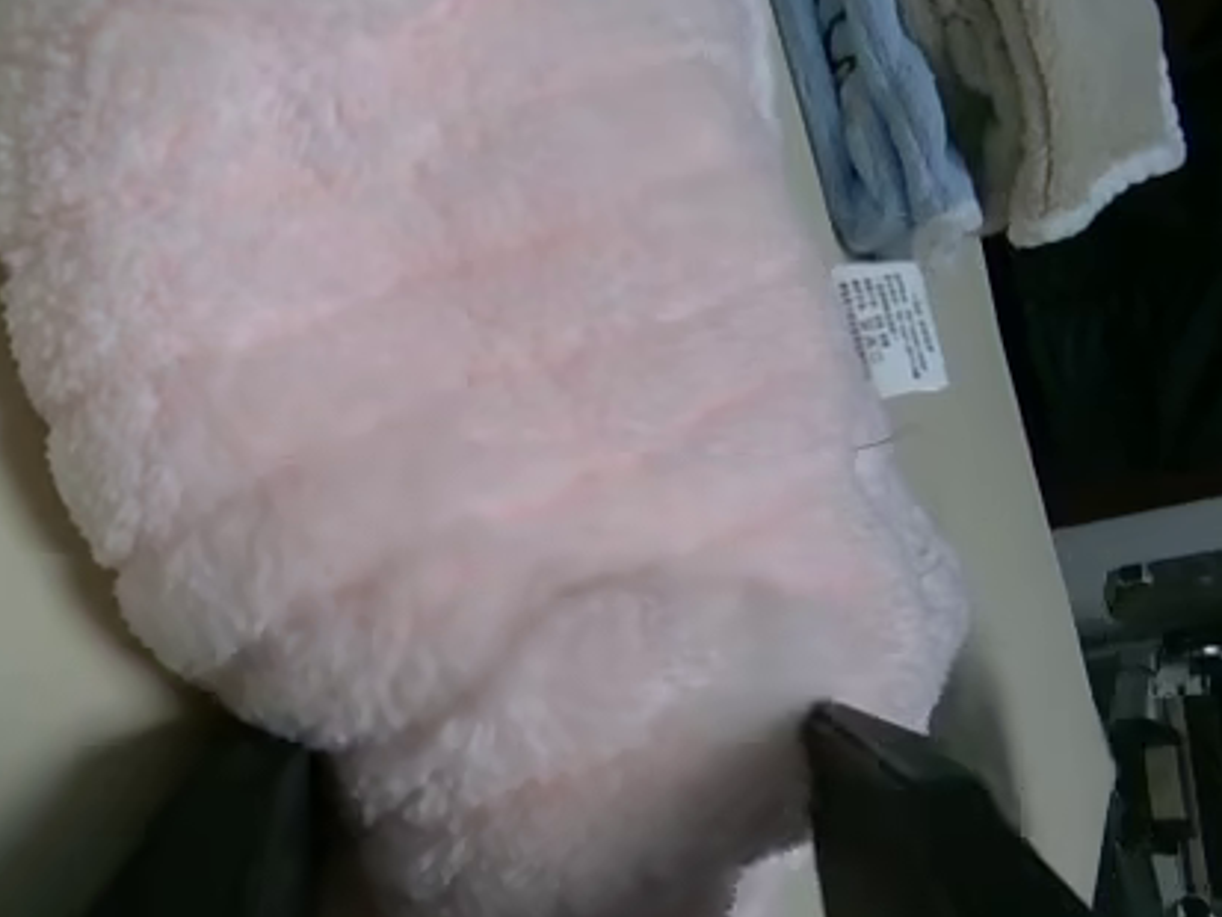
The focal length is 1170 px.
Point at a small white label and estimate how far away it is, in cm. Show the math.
Pixel: (883, 297)
Edge pixels: (875, 265), (908, 391)
Size in the image = sqrt((908 - 875)^2 + (391 - 265)^2) = 130 px
True size: about 2.4 cm
Distance = focal length * true size / size in the image = 1170 * 2.4 / 130 = 21.6 cm
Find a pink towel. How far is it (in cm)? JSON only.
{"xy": [442, 377], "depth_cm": 11.4}
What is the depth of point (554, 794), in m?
0.102
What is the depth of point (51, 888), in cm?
9.9
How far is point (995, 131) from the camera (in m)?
0.345
